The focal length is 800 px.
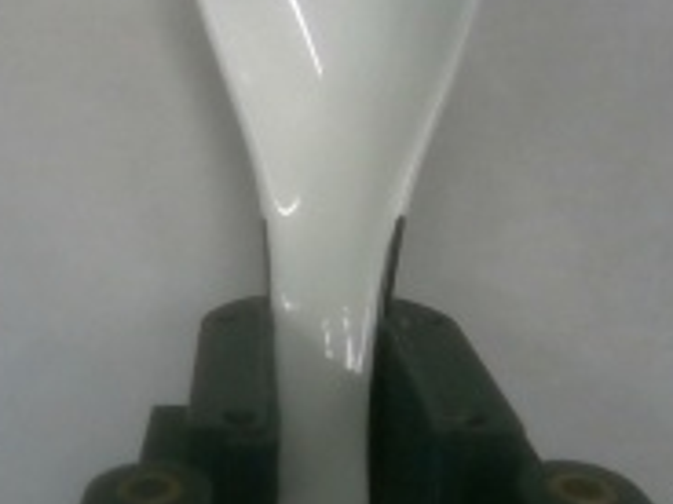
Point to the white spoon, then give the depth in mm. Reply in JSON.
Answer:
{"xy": [338, 89], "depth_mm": 96}

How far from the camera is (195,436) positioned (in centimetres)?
6.9

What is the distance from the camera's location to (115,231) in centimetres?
12.0

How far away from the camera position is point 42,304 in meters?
0.118

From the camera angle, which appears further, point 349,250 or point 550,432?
point 550,432

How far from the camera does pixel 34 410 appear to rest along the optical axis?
115mm

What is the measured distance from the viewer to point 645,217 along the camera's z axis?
0.124m

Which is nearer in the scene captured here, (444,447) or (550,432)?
(444,447)

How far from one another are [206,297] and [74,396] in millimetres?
25

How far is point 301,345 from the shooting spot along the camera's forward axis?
93 millimetres

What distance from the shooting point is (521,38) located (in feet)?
0.421

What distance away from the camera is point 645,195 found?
0.125m

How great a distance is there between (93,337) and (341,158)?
5.0cm

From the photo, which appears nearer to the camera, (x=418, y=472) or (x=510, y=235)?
(x=418, y=472)

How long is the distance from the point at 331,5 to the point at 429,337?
42 mm

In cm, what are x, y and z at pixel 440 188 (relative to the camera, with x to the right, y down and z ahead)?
(1.5, -0.9, 12.4)

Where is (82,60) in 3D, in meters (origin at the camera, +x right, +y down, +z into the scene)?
(-0.040, -0.030, 0.125)
